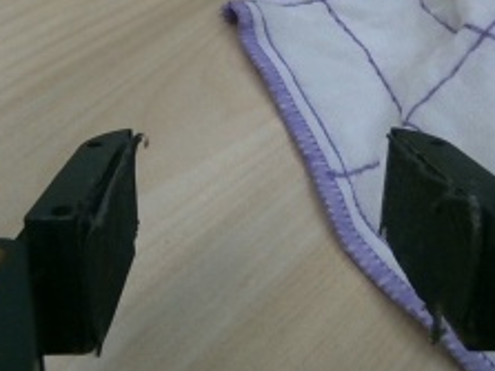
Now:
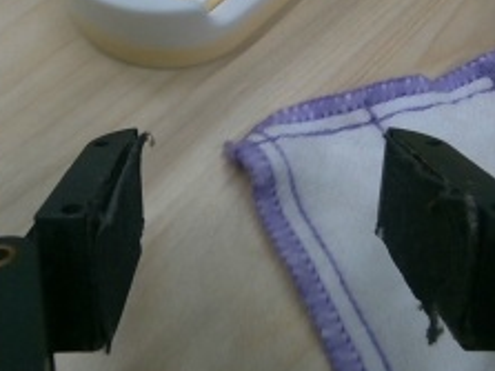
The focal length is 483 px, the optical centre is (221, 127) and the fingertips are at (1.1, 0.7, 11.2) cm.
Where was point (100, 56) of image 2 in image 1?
out of view
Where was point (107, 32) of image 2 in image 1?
out of view
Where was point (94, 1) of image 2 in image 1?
out of view
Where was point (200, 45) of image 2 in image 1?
out of view
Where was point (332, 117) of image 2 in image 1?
out of view
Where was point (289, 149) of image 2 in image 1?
[264, 8]
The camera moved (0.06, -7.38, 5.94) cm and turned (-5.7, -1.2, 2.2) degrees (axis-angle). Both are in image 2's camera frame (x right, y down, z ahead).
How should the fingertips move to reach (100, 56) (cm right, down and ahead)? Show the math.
Match in image 1: out of view, so can't triangulate
Depth by eye ≈ 14.8 cm
Right of the camera = (x - centre x) · depth / focal length = (100 - 221) · 14.8 / 483 = -3.7 cm
Down from the camera = (y - centre y) · depth / focal length = (56 - 127) · 14.8 / 483 = -2.2 cm
Offset = (right, down, depth) - fingertips = (-3.7, -2.2, 14.8) - (1.1, 0.7, 11.2) = (-4.8, -2.9, 3.6) cm
If I closed now, would that point be between the fingertips? no
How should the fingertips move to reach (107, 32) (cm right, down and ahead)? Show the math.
Match in image 1: out of view, so can't triangulate
Depth by eye ≈ 13.7 cm
Right of the camera = (x - centre x) · depth / focal length = (107 - 221) · 13.7 / 483 = -3.2 cm
Down from the camera = (y - centre y) · depth / focal length = (32 - 127) · 13.7 / 483 = -2.7 cm
Offset = (right, down, depth) - fingertips = (-3.2, -2.7, 13.7) - (1.1, 0.7, 11.2) = (-4.3, -3.4, 2.5) cm
If I closed now, would that point be between the fingertips? no
